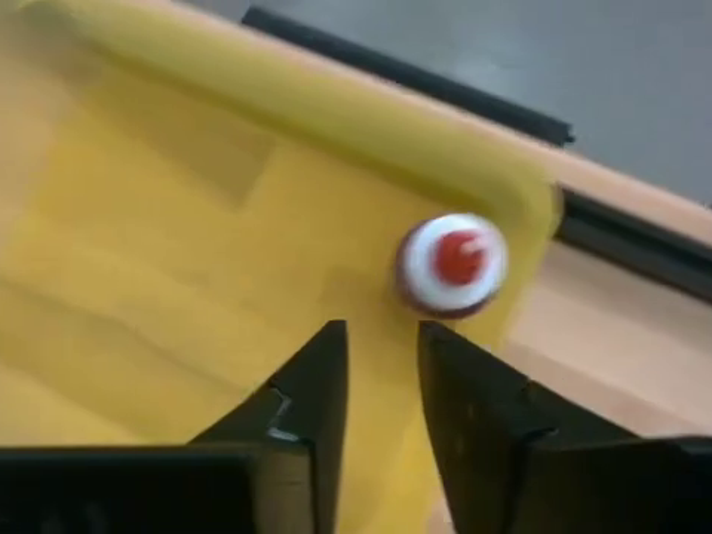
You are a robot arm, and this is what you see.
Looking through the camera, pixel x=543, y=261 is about 234mm away.
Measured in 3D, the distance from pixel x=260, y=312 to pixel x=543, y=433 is 191mm.
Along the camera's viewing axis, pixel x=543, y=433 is 62mm out.
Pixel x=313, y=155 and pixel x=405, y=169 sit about 50mm from each other.
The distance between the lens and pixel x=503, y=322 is 217mm.
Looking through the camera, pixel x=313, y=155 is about 247mm away.
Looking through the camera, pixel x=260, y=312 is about 240mm away.
